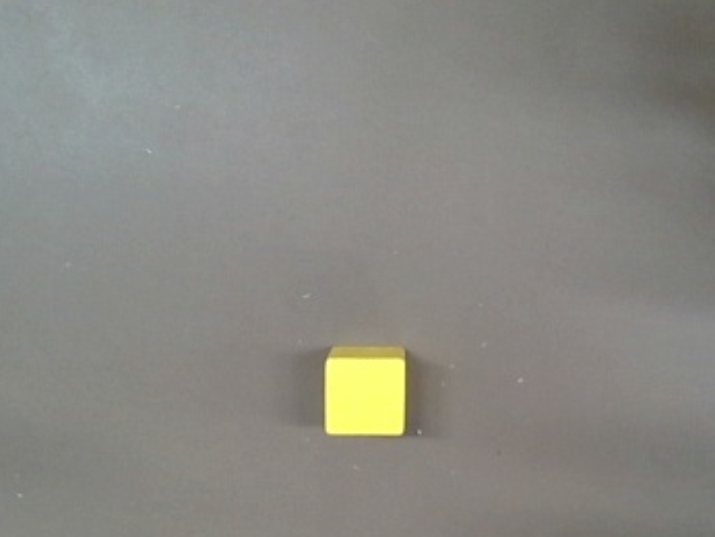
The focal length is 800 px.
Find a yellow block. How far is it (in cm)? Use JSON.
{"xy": [362, 376], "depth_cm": 50.2}
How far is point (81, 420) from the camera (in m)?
0.56
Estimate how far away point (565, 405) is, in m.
0.55
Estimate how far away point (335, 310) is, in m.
0.55
